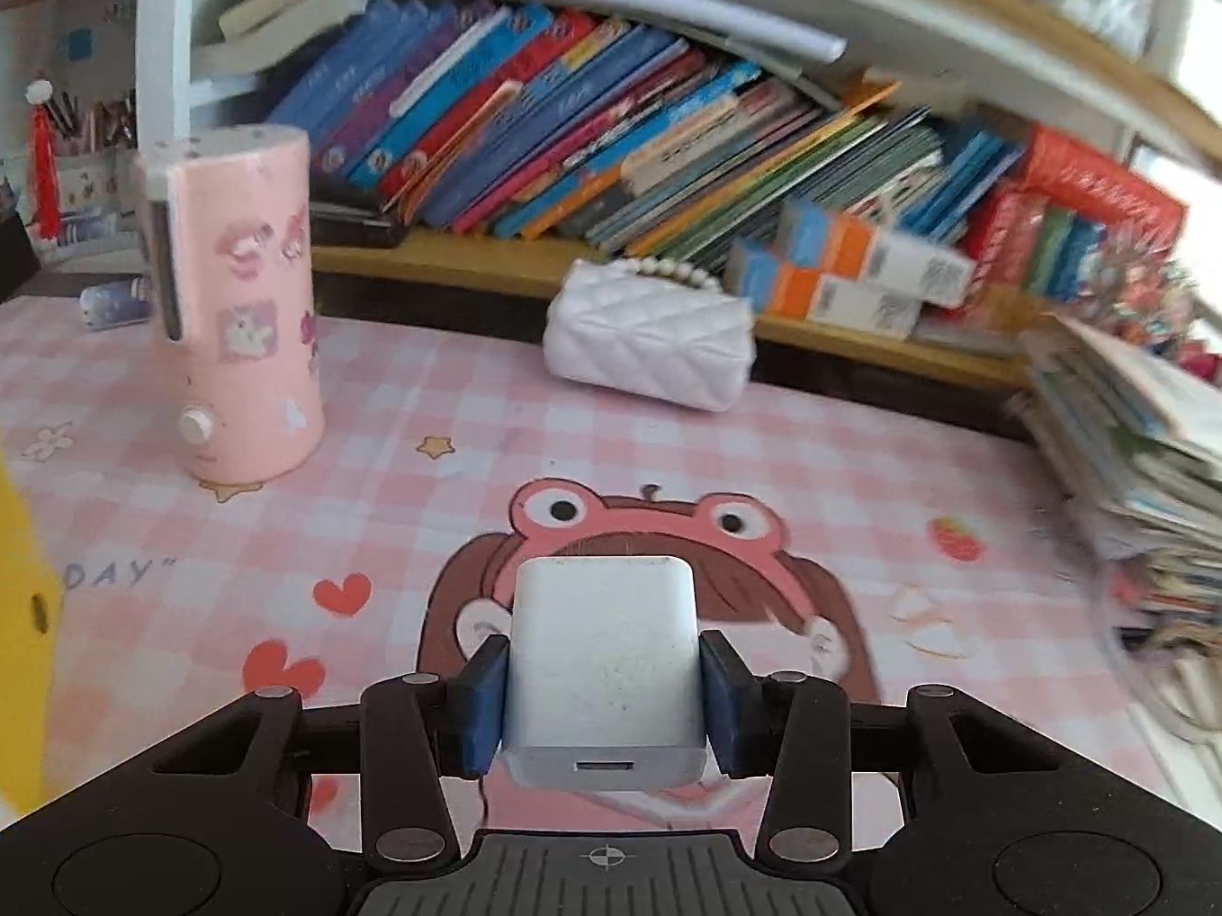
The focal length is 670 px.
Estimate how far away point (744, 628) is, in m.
0.286
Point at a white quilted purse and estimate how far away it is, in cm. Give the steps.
Location: (624, 329)
Edge pixels: (550, 306), (754, 353)
Size in pixels = sqrt((754 - 550)**2 + (353 - 306)**2) = 209 px
Actual size ~ 12.2 cm
Depth = focal length * actual size / size in pixels = 670 * 12.2 / 209 = 39.1 cm
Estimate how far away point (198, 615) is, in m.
0.235
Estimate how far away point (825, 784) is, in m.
0.070
